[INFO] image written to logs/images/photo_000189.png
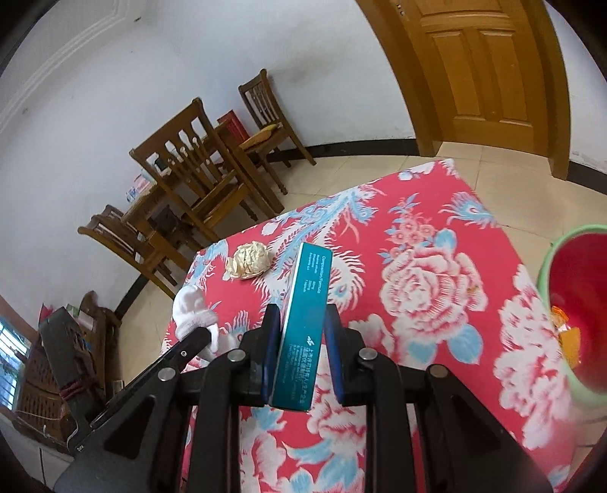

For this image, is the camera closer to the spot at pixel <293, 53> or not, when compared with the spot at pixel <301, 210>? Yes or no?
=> No.
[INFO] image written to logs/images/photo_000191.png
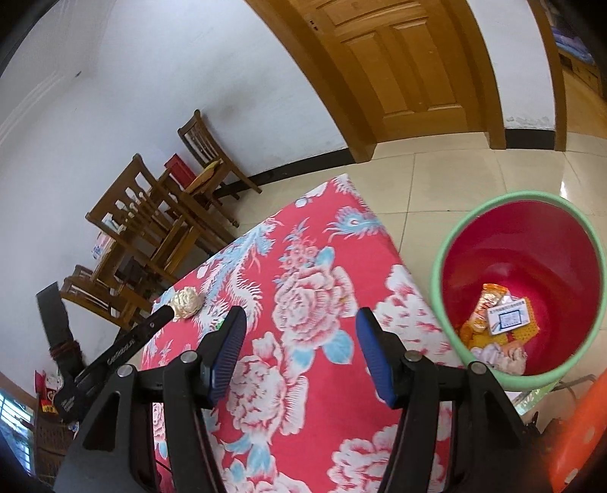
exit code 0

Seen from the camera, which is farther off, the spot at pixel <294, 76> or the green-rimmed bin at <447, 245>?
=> spot at pixel <294, 76>
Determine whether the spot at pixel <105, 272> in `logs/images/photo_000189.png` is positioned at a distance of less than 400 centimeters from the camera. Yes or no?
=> Yes.
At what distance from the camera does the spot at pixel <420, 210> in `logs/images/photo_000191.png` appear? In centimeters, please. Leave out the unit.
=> 95.4
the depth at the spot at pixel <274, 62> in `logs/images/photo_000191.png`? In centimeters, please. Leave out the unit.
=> 101.8
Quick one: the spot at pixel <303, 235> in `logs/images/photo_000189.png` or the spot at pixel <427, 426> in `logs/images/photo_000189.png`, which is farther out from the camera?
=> spot at pixel <303, 235> in `logs/images/photo_000189.png`
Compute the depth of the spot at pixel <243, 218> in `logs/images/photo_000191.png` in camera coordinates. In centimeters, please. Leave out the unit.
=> 186.3
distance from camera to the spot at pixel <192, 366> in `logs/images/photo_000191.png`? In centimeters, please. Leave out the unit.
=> 7.0
